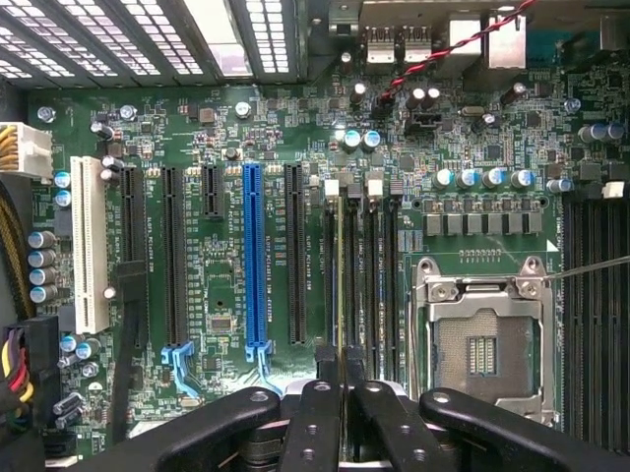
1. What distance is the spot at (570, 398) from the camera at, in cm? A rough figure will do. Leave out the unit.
20
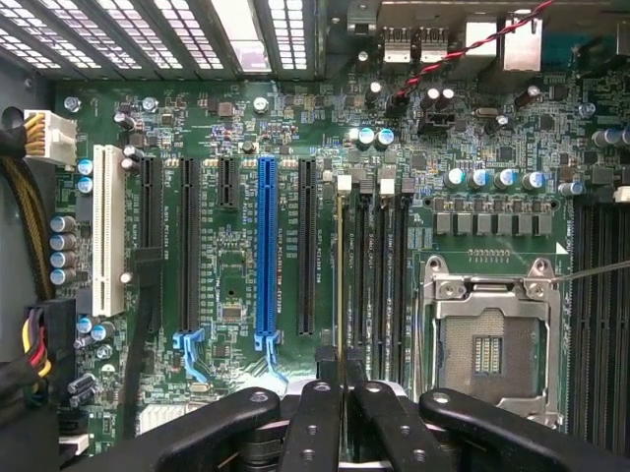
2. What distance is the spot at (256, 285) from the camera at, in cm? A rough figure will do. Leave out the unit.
20
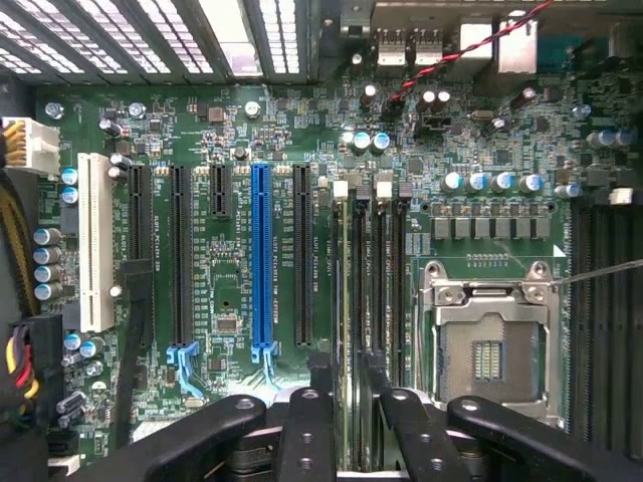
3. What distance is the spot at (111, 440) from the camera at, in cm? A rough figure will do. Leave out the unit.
21
